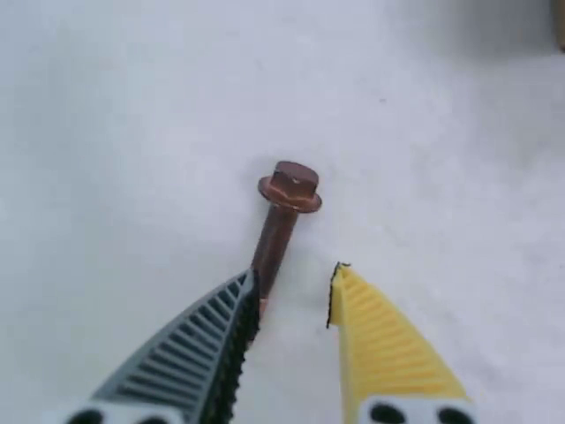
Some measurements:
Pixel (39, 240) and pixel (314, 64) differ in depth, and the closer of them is pixel (314, 64).
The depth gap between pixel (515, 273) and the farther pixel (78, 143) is 2.3 cm.
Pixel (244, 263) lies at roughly 15.4 cm from the camera.
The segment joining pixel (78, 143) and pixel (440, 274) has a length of 14.3 cm.
